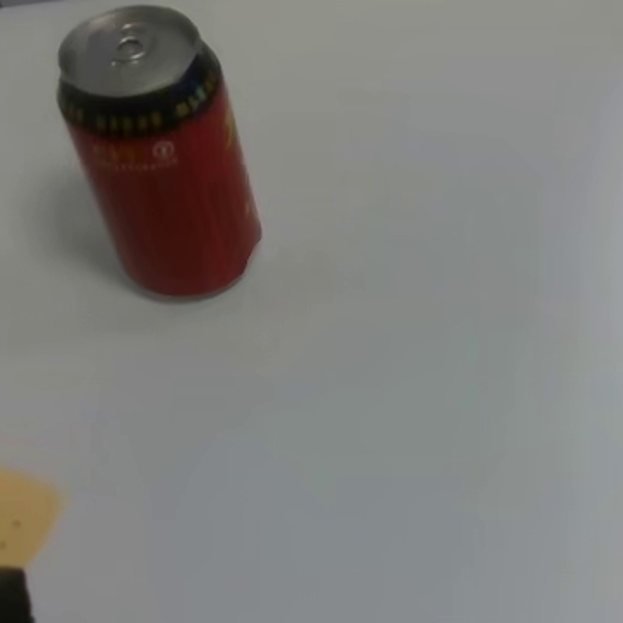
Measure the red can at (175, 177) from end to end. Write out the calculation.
Actual span ≈ 12.4 cm
Edges: (110, 13), (219, 289)
Span in pixels = √((219 - 110)² + (289 - 13)²) = 297 px
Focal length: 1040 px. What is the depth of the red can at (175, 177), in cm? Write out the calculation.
Depth = focal length × actual span / span in pixels = 1040 × 12.4 / 297 = 43.4 cm
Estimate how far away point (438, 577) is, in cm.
40.1
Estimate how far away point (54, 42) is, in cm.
59.7
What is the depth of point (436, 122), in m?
0.559
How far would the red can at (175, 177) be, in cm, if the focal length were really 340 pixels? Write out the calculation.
Depth = focal length × actual span / span in pixels = 340 × 12.4 / 297 = 14.2 cm
